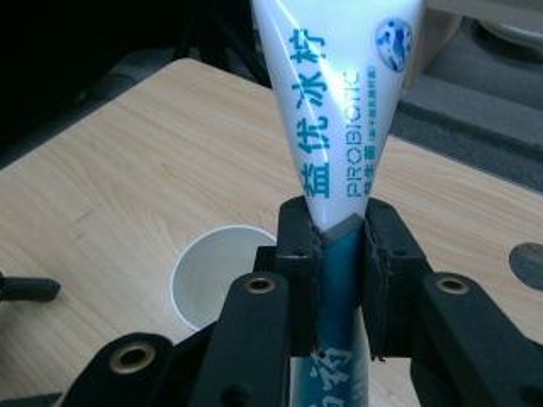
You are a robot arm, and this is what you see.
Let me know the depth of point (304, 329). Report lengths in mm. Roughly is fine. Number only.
79
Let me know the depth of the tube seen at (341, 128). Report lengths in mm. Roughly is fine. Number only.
80
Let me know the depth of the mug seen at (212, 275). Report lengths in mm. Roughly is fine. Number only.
274
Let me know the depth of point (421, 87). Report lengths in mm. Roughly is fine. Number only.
1436
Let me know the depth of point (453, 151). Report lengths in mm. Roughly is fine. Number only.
1204
